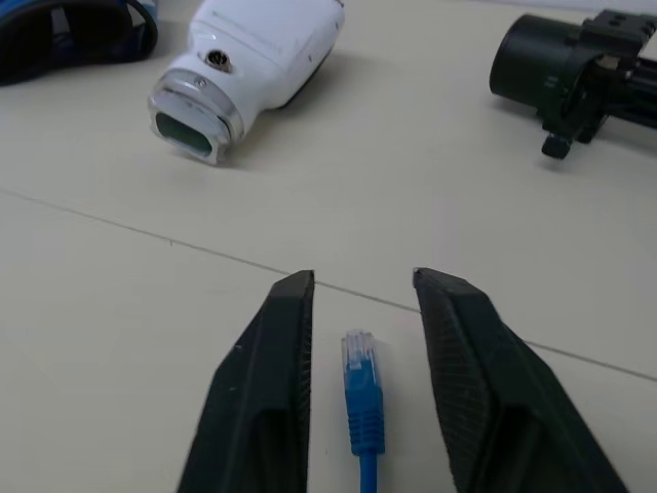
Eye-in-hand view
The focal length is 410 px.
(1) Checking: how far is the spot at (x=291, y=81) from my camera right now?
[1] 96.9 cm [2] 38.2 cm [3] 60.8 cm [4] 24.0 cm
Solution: [4]
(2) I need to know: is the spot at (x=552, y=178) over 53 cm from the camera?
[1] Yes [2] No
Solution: [2]
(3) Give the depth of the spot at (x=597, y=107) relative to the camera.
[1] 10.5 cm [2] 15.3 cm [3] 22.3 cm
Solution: [3]
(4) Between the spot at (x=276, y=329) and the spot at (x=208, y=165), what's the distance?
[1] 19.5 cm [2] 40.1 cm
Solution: [1]
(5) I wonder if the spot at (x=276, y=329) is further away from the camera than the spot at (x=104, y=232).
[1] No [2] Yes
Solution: [1]
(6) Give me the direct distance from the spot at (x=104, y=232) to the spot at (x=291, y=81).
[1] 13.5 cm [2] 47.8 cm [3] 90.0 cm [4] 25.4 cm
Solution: [1]
